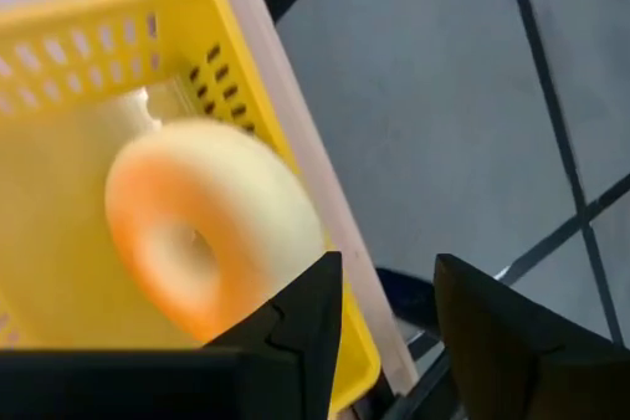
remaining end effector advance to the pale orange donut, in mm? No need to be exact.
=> 18 mm
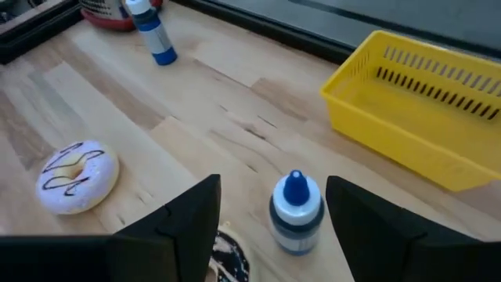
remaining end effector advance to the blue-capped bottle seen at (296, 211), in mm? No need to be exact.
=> 24 mm
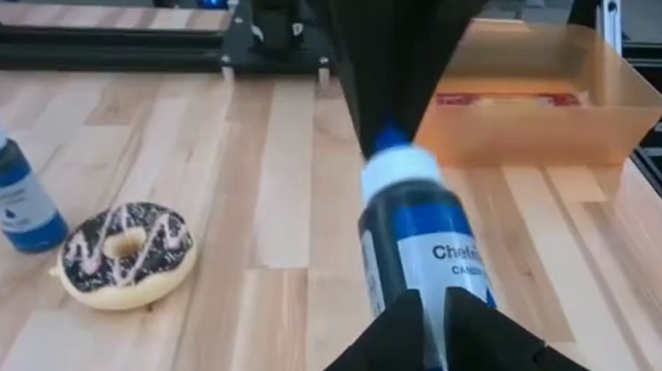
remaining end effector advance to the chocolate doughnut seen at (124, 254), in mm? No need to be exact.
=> 174 mm
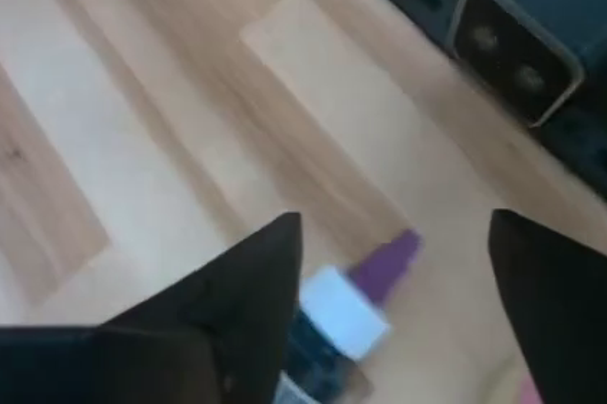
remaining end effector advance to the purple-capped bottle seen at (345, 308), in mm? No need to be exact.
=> 10 mm
